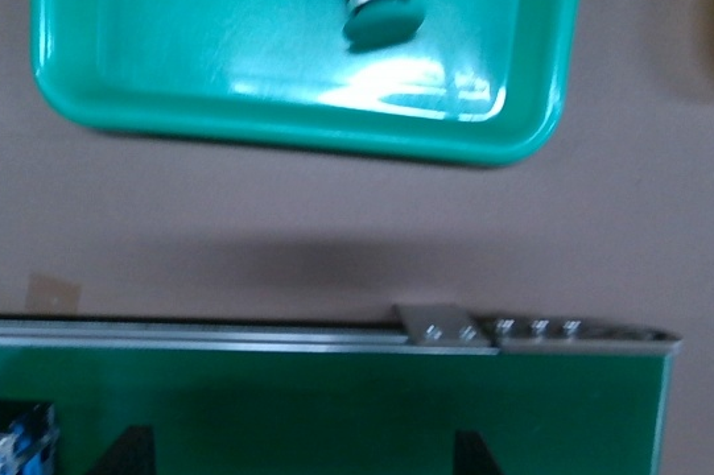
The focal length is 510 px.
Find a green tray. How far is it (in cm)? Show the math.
Pixel: (164, 36)
Edges: (32, 51), (569, 51)
Apparent span = 569 − 32 = 537 px
True span ≈ 25.3 cm
Distance from the camera = focal length × true span / apparent span = 510 × 25.3 / 537 = 24.0 cm
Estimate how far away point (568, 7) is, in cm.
23.5
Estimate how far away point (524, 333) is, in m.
0.222
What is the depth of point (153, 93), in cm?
26.1
